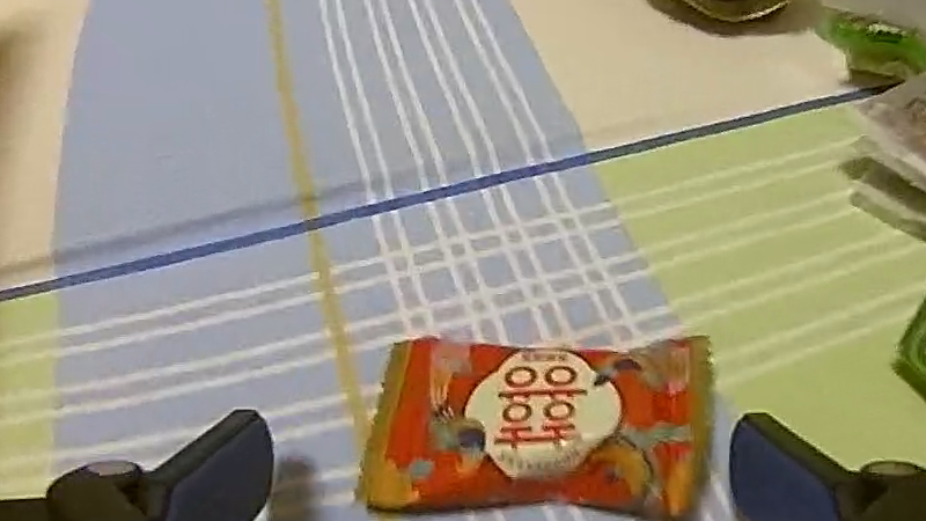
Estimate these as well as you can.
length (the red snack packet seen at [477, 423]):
0.067 metres
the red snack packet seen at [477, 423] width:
0.030 metres
